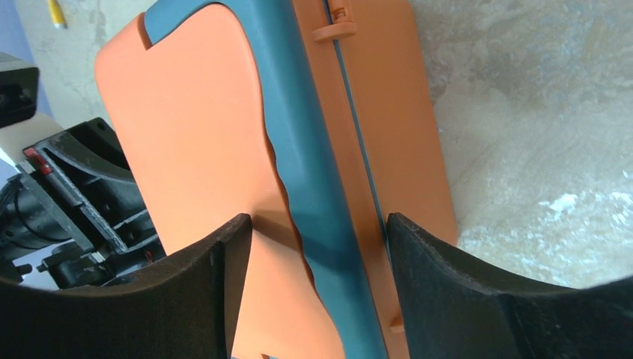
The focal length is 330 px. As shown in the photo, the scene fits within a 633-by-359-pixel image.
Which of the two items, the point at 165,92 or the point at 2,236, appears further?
the point at 2,236

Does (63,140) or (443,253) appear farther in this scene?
(63,140)

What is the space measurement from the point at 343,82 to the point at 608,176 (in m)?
0.183

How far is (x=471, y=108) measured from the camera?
0.225 metres

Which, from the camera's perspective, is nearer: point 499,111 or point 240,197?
point 240,197

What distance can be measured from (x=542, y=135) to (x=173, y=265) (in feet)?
0.739

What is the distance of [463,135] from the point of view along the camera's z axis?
0.769 feet

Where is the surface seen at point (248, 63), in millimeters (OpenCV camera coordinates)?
(-26, -43, 115)

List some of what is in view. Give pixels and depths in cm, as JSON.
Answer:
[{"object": "grey-blue handle strip", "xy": [313, 172], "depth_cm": 12.0}, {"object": "lid", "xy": [186, 134], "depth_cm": 15.1}]

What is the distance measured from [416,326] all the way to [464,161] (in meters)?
0.168

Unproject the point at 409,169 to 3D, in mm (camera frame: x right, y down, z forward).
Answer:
(49, -9, 183)

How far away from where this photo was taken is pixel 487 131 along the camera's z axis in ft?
0.737

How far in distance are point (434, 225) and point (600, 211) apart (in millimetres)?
106

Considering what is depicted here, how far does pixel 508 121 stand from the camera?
0.216 meters

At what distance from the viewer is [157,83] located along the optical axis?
0.486ft

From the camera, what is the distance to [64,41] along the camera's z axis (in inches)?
20.44

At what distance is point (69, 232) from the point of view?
0.788 ft

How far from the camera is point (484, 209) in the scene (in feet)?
0.803
